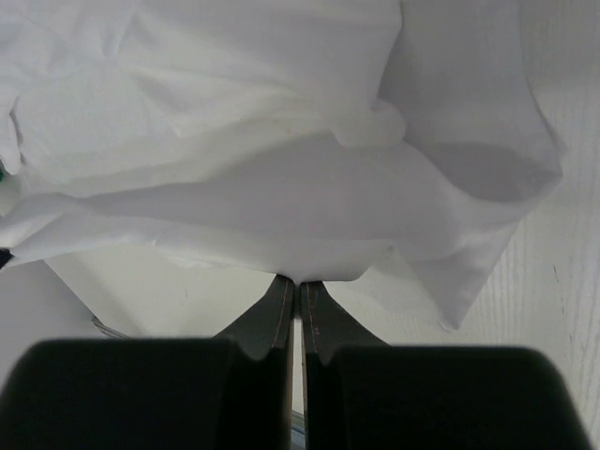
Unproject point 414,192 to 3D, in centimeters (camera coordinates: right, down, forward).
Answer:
(5.4, -1.8, 17.5)

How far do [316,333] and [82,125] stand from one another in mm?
315

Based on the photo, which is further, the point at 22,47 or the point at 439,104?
the point at 22,47

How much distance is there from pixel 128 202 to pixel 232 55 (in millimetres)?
209

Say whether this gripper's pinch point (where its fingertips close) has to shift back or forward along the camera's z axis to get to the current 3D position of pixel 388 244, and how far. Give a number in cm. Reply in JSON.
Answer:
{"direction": "forward", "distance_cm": 4.4}

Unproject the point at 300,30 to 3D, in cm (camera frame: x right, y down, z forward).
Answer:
(0.0, -8.4, 15.3)

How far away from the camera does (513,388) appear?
0.030m

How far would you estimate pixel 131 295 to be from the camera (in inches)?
22.70

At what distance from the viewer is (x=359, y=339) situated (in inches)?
3.00

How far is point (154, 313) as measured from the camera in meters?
0.577

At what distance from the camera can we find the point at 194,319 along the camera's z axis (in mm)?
490

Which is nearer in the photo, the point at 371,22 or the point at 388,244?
the point at 371,22

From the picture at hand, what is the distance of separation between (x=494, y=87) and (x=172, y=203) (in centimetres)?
22.9

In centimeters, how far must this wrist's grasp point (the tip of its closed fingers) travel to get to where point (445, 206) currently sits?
7.7

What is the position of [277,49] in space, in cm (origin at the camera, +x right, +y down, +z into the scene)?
(-1.1, -8.0, 16.2)

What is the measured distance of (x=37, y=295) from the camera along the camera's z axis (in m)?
0.799

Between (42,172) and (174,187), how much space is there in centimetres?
25.2

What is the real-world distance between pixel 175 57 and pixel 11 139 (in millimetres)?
333

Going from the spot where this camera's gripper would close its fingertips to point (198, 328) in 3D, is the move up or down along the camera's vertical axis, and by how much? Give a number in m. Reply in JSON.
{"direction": "down", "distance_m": 0.120}

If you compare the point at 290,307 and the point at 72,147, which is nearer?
the point at 290,307

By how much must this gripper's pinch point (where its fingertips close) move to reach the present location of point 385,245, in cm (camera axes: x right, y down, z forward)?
(4.6, -0.9, 4.5)

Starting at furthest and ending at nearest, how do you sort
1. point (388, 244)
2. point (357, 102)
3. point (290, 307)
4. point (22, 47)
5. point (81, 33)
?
point (22, 47), point (81, 33), point (388, 244), point (357, 102), point (290, 307)

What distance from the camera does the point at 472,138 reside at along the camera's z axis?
15.5 centimetres

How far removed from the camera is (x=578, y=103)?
5.10 inches

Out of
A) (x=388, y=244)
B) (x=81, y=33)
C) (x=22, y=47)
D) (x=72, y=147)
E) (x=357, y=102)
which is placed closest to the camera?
(x=357, y=102)

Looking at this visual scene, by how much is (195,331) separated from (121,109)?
0.349 meters

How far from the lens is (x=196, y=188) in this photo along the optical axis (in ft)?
0.867
